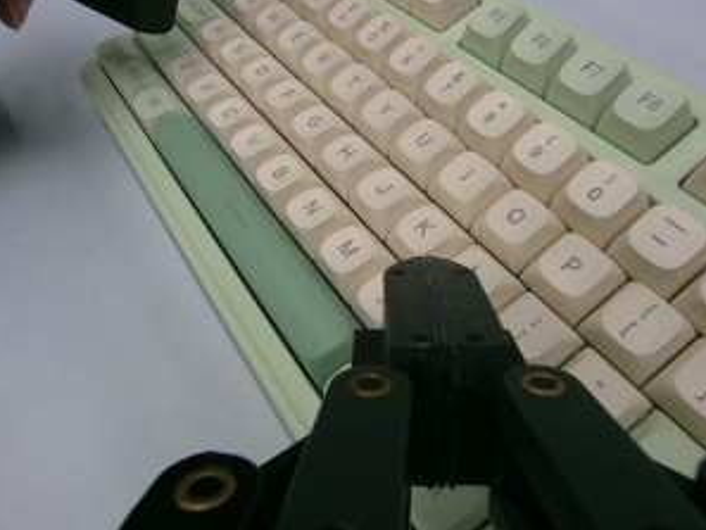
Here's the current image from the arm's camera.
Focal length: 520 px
From the camera, how far is point (x=291, y=236)? Report lengths in millimetres. Answer in JSON. -> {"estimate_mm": 153}
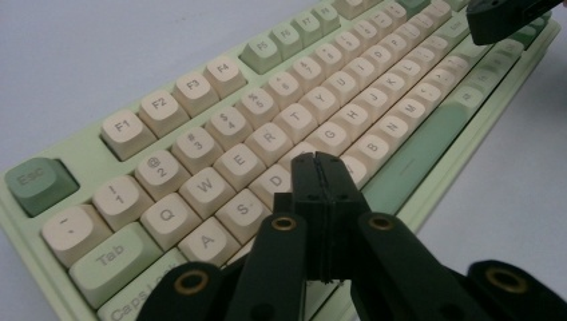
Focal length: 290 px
From the camera, how far is point (x=306, y=64)? Report lengths in millimetres. Answer in JSON. -> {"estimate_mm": 164}
